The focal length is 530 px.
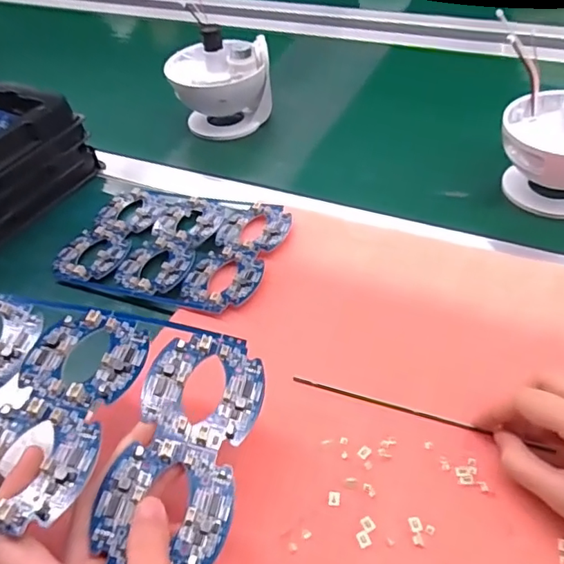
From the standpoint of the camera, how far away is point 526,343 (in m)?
0.391

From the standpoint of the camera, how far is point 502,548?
0.288 meters

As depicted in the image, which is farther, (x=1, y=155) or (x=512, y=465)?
(x=1, y=155)

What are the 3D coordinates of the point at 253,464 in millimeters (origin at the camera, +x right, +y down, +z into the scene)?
(-18, 112, 324)

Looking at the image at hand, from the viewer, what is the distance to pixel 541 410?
0.288 metres

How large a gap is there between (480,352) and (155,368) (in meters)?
0.234

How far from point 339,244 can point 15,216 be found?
1.070ft

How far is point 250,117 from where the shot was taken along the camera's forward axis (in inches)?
25.54

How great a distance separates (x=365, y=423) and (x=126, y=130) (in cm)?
192.0

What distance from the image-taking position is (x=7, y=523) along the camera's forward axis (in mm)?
232

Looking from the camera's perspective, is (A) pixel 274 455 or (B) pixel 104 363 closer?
(B) pixel 104 363

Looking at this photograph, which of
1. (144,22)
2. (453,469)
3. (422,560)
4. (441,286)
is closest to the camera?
(422,560)

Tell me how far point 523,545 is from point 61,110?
0.538 m

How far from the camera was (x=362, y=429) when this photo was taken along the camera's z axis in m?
0.346

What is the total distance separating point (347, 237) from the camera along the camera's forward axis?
1.540 feet

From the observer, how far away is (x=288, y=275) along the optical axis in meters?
0.442

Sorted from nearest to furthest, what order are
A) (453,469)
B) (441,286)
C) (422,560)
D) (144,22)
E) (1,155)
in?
(422,560) < (453,469) < (441,286) < (1,155) < (144,22)

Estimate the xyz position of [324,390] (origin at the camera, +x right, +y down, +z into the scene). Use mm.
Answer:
(30, 76, 369)

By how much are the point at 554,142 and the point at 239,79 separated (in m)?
0.333

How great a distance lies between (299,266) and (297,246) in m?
0.023

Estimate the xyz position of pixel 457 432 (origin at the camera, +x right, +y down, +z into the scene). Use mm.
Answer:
(113, 97, 339)

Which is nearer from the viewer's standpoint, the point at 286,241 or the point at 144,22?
the point at 286,241

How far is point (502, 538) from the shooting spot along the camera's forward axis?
0.956 feet
